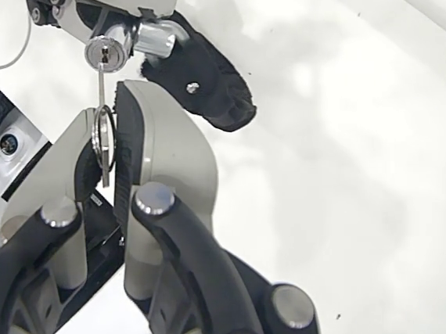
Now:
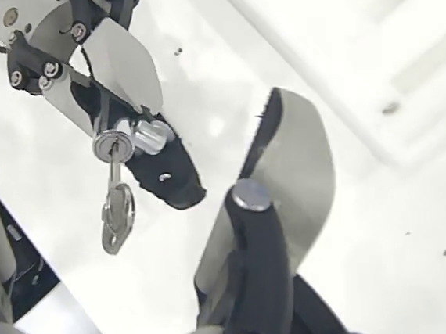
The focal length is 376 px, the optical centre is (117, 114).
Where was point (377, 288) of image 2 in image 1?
out of view
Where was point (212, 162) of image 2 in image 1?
[277, 88]
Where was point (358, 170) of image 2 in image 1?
out of view
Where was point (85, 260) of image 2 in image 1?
hidden
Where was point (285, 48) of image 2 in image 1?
out of view
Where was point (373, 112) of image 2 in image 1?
out of view
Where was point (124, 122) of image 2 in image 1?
moved
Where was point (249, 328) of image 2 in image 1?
on the gripper
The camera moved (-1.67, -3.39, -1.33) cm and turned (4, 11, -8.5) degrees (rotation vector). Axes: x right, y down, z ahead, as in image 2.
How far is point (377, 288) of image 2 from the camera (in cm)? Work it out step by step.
Match in image 1: out of view, so can't triangulate
Estimated depth: about 37.8 cm
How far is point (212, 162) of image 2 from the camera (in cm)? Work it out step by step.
Match in image 1: (277, 88)
Lens distortion: small
Corrected for the turn = (277, 88) rotated by (-4, -11, 8.5) degrees = (197, 132)
Shift in y = 132 - 162 = -30 px
Pixels from centre = 132 - 114 = 18 px
Depth = (focal length * move down - pixels from centre * move ahead) / shift = (376 * (-3.39) - 18 * (-1.33)) / (-30) = (-1274.64 - (-23.94)) / (-30) = -1250.7 / (-30) = 41.7 cm
